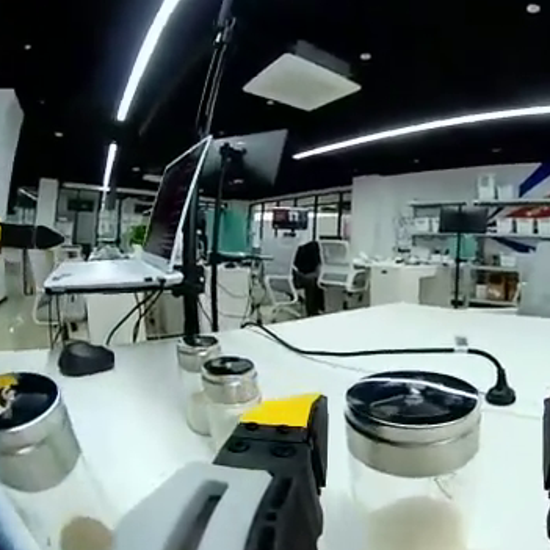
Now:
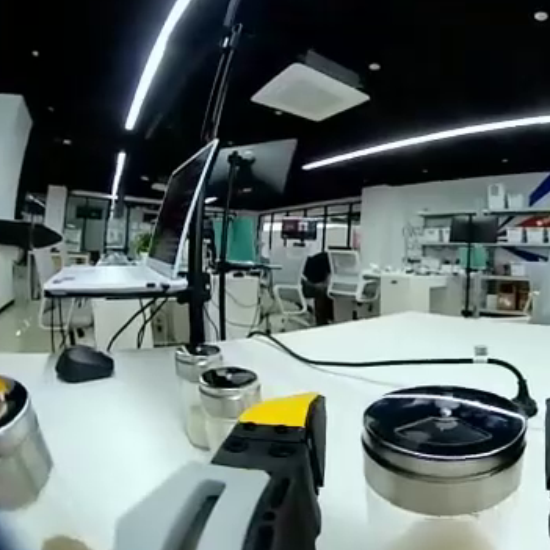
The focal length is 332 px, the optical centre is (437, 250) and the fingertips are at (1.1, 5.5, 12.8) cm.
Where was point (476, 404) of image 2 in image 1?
[440, 386]
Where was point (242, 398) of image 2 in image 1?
[240, 385]
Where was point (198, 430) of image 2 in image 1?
[199, 416]
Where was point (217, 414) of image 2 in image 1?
[217, 400]
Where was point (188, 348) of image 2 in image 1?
[186, 340]
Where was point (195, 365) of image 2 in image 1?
[195, 356]
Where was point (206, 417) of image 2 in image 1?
[207, 403]
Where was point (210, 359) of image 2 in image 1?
[209, 350]
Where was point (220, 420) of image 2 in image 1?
[220, 406]
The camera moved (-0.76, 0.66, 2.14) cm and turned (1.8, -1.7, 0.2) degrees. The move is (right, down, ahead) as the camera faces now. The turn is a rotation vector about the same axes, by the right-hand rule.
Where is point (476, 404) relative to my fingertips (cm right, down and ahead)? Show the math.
Match in image 1: (440, 386)
Lens distortion: too large to triangulate
Depth by eye ≈ 10.6 cm
Right of the camera ≈ 1.4 cm
Down from the camera ≈ 5.4 cm
From the fingertips = (right, down, depth) - fingertips = (1.4, 5.4, 10.6) - (1.1, 5.5, 12.8) = (0.3, -0.1, -2.2) cm
Between the fingers? yes
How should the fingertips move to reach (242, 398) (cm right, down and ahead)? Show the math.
Match in image 1: (240, 385)
Lens distortion: too large to triangulate
Depth by eye ≈ 16.9 cm
Right of the camera ≈ -12.4 cm
Down from the camera ≈ 9.5 cm
From the fingertips = (right, down, depth) - fingertips = (-12.4, 9.5, 16.9) - (1.1, 5.5, 12.8) = (-13.5, 4.0, 4.1) cm
Between the fingers? no
